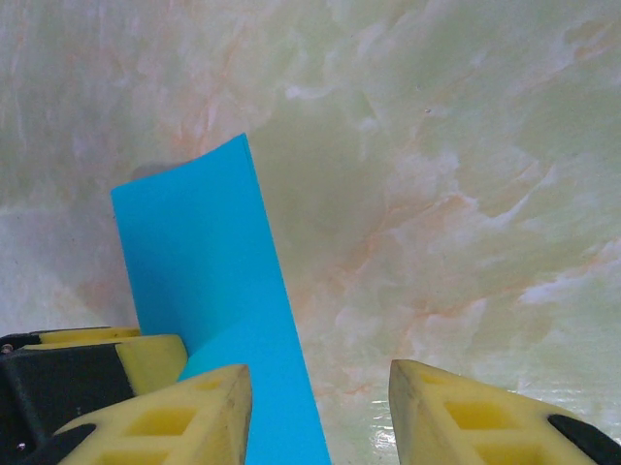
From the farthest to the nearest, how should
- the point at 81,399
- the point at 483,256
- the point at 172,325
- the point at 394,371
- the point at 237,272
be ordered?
the point at 172,325 > the point at 237,272 > the point at 81,399 > the point at 483,256 > the point at 394,371

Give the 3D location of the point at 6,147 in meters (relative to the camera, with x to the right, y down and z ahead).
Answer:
(-0.269, -0.075, 0.327)

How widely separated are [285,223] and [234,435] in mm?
92

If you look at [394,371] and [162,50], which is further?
[162,50]

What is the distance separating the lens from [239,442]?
0.08 m

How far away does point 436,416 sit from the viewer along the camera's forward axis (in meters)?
0.07

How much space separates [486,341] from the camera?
4.60 inches

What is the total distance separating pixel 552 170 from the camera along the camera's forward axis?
10.2cm

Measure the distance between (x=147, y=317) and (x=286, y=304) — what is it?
0.299 ft

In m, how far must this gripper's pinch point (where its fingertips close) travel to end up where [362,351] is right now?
0.05

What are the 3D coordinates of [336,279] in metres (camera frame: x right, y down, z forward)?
(0.009, 0.018, 0.146)

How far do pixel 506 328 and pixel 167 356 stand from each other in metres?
0.14

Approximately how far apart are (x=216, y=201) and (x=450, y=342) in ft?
0.39

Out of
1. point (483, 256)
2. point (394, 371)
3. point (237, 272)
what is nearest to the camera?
point (394, 371)

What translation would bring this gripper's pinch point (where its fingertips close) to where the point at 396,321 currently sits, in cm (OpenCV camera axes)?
(2.8, -0.5, 4.1)

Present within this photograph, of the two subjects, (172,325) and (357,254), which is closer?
(357,254)

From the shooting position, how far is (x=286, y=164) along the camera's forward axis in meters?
0.15

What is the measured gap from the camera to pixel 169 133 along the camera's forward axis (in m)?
0.19

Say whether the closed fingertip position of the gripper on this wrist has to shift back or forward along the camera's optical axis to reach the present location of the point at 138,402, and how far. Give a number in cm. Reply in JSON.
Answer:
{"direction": "back", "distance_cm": 2.1}

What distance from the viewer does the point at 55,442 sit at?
60mm

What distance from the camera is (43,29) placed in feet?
0.86

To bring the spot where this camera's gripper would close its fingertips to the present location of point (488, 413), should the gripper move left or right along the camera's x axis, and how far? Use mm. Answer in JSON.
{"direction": "right", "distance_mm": 32}

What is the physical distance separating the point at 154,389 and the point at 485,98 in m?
0.16

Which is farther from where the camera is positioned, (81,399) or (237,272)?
(237,272)

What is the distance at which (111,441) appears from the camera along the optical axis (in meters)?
0.06

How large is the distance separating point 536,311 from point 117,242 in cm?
22.8

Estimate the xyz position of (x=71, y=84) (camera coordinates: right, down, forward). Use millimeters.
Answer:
(-161, -99, 248)
